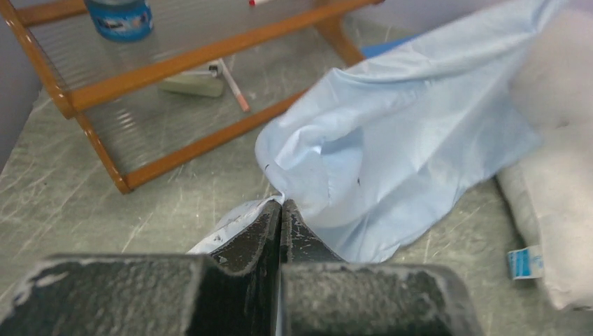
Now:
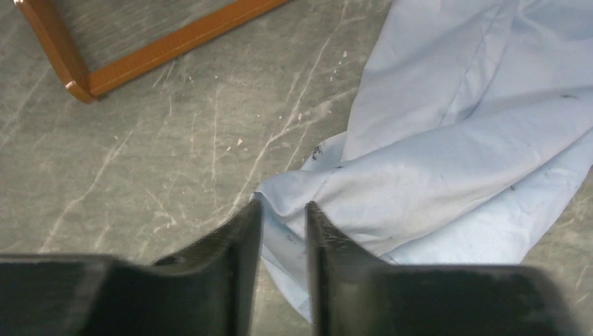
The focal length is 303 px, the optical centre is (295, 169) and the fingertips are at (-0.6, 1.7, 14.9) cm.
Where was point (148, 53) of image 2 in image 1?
[167, 160]
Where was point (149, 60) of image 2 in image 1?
[169, 164]
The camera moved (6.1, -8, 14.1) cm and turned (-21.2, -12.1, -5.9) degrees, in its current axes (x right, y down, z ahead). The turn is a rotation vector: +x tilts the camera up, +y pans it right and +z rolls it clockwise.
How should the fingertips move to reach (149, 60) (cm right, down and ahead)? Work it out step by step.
Match in image 1: (169, 164)
Lens distortion: small
Without the rotation = (169, 164) rotated by (21.2, 12.1, 5.9) degrees = (239, 39)
Shift in x = 239 − 149 = 90 px
Pixels from centre = 239 − 295 = -56 px
Depth = (focal length × move right − pixels from centre × move ahead) ÷ shift = (303 × 6.1 − (-56) × 14.1) ÷ 90 = (1848.3 − (-789.6)) ÷ 90 = 2637.9 ÷ 90 = 29.3 cm
Right of the camera ≈ -14.3 cm
Down from the camera ≈ -10.7 cm
From the fingertips = (right, down, depth) − fingertips = (-14.3, -10.7, 29.3) − (-0.6, 1.7, 14.9) = (-13.7, -12.4, 14.4) cm
Between the fingers? no
